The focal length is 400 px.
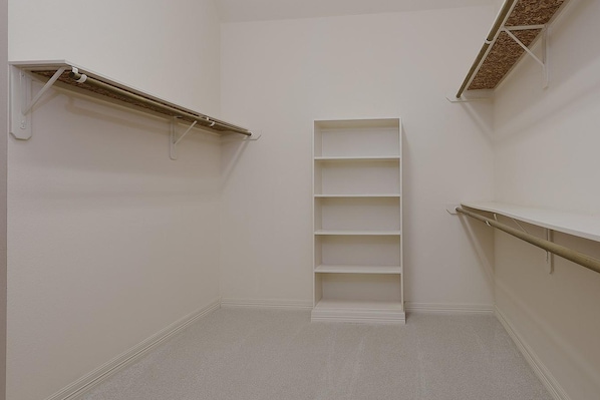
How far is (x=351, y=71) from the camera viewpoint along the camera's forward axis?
3.39 metres

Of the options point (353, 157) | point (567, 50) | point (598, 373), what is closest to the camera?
point (598, 373)

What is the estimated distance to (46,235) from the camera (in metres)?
1.74

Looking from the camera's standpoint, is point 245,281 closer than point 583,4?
No

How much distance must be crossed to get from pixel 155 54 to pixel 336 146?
159 centimetres

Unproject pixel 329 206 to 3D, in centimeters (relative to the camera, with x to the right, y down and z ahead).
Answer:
(26, 5, 345)

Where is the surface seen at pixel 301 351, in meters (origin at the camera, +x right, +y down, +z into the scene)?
(0.01, 0.94, 2.47)

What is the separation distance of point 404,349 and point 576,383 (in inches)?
39.4

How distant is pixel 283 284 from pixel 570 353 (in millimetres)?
2224

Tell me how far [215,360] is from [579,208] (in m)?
2.00

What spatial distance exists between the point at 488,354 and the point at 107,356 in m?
2.16

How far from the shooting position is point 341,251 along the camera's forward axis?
3.43m

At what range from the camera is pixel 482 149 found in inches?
126

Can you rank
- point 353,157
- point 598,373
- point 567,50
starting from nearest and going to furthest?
1. point 598,373
2. point 567,50
3. point 353,157

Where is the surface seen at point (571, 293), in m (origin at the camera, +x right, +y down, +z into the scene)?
(1.15, 0.40, 1.67)

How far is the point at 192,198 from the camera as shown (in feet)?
10.1

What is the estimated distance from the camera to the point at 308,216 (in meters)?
3.45

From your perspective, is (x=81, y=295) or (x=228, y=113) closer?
(x=81, y=295)

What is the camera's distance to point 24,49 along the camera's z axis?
1.65m

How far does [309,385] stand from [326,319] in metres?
1.07

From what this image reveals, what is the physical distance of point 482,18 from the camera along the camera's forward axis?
3173 millimetres

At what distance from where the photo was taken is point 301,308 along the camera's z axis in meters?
3.44

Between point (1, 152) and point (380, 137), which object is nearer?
point (1, 152)
